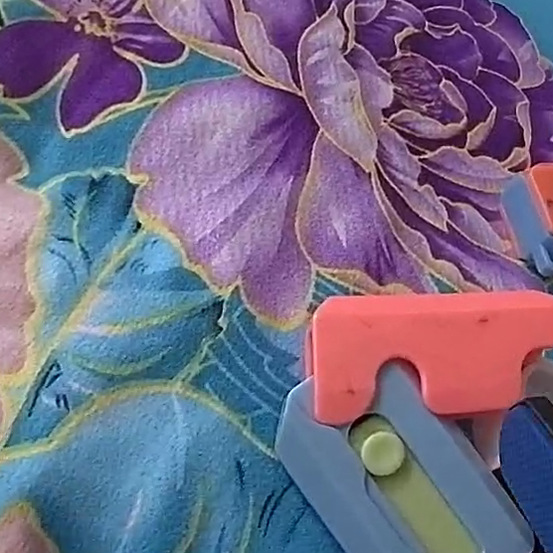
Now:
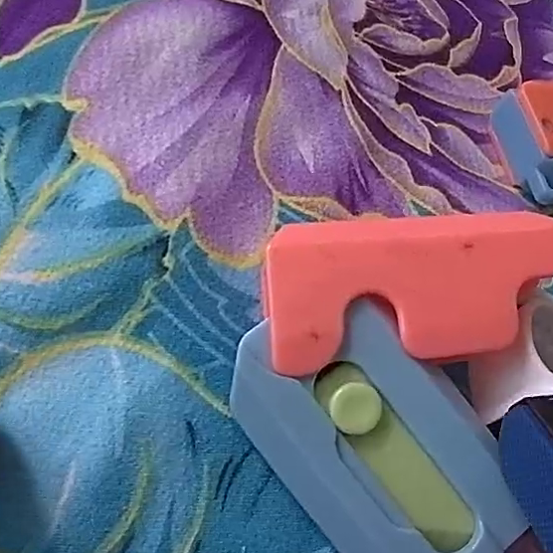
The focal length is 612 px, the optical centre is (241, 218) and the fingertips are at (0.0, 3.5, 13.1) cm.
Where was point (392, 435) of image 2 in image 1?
[412, 476]
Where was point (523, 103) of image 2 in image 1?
[531, 185]
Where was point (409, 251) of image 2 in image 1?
[433, 323]
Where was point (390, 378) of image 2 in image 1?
[412, 429]
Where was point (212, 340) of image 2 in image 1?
[258, 392]
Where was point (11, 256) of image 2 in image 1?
[86, 311]
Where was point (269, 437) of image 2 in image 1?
[307, 475]
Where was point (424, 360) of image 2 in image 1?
[441, 415]
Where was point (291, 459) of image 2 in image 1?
[327, 494]
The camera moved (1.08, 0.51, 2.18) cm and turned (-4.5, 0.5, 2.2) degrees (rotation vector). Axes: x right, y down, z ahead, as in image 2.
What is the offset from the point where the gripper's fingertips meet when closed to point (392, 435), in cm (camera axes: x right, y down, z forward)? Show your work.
In image 1: (412, 476)
Lens distortion: too large to triangulate
Depth ≈ 11.2 cm
Right of the camera ≈ 3.0 cm
Down from the camera ≈ 4.2 cm
From the fingertips = (right, down, depth) − fingertips = (3.0, 4.2, 11.2) − (0.0, 3.5, 13.1) = (3.0, 0.7, -1.9) cm
Would the fingertips close on that exact spot? maybe
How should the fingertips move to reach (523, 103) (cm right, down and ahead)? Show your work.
In image 1: (531, 185)
Lens distortion: too large to triangulate
Depth ≈ 16.9 cm
Right of the camera ≈ 8.6 cm
Down from the camera ≈ -3.5 cm
From the fingertips = (right, down, depth) − fingertips = (8.6, -3.5, 16.9) − (0.0, 3.5, 13.1) = (8.6, -7.0, 3.8) cm
Would the fingertips close on that exact spot? no
